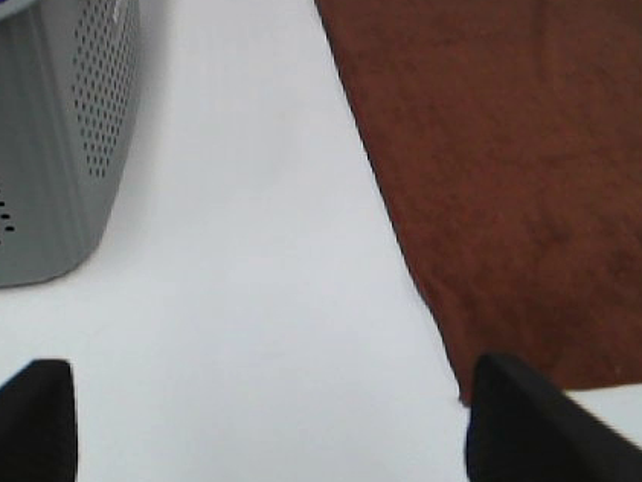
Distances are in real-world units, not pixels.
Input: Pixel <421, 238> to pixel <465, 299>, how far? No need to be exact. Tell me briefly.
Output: It's about 5 cm.
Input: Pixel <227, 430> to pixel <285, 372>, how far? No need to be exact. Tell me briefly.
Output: It's about 5 cm.
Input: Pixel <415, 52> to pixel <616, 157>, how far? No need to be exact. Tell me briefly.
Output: It's about 18 cm.
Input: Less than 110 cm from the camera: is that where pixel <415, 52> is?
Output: Yes
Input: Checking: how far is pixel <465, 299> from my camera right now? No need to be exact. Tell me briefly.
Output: 47 cm.
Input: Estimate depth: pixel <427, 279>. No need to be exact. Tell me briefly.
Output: Around 48 cm.
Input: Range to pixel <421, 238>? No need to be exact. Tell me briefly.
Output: Around 50 cm.
